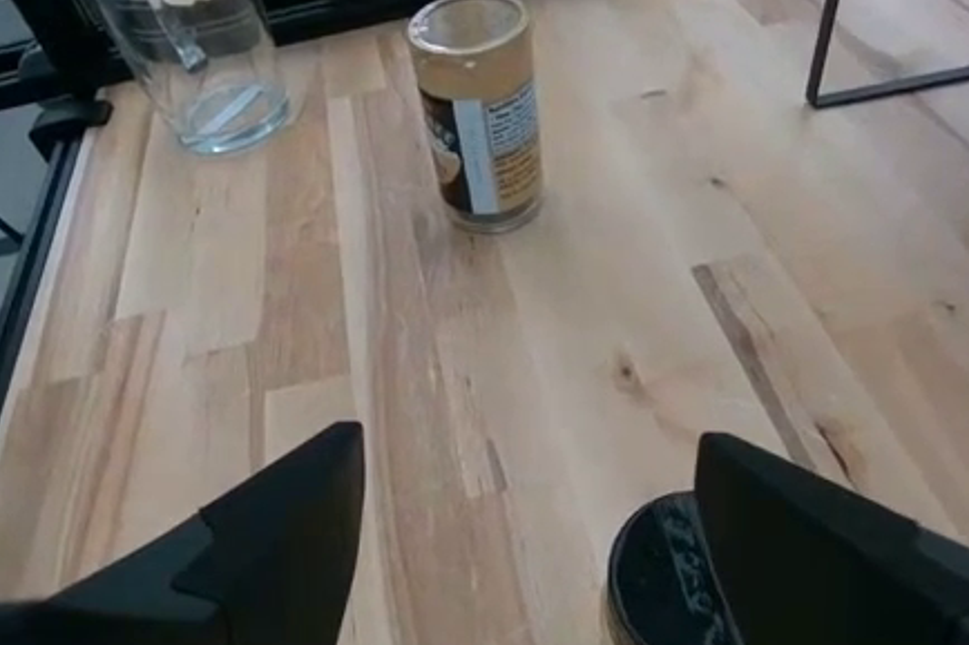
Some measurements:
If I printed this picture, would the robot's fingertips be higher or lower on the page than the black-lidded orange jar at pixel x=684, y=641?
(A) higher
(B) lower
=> A
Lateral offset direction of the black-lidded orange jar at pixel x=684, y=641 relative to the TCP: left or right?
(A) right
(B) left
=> A
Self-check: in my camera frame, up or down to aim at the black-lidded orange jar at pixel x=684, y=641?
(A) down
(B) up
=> A
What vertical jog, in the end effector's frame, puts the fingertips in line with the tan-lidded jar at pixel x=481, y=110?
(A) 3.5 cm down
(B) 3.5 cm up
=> B
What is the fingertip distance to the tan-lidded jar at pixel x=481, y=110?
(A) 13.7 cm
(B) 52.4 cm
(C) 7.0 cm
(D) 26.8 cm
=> D
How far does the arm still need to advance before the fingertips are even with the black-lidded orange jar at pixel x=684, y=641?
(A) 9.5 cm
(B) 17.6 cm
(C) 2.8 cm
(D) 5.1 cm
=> C
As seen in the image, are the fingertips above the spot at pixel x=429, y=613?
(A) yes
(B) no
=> A
